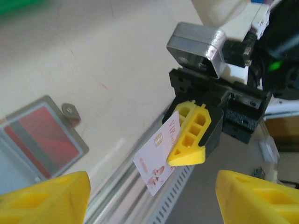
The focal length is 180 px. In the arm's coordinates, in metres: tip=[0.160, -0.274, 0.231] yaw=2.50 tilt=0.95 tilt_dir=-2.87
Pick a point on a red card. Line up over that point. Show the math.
Red card: at (44, 135)
Going straight down, the gripper lands at: (53, 168)
Offset right in the picture ≈ -0.017 m
Offset up in the picture ≈ 0.042 m
Picture right, in the arm's axes = (cos(yaw), sin(yaw)) = (cos(2.50), sin(2.50)) = (-0.801, 0.598)
Picture up, in the arm's axes = (-sin(yaw), cos(yaw)) = (-0.598, -0.801)
Move = offset right × picture right + offset up × picture up = -0.017 × (-0.801, 0.598) + 0.042 × (-0.598, -0.801) = (-0.011, -0.044) m
Target = tip + move = (0.160, -0.274) + (-0.011, -0.044) = (0.149, -0.318) m
Distance to move = √((-0.011)² + (-0.044)²) = 0.045 m
Already lined up (within 0.02 m)? 0.045 ≥ 0.02, so no
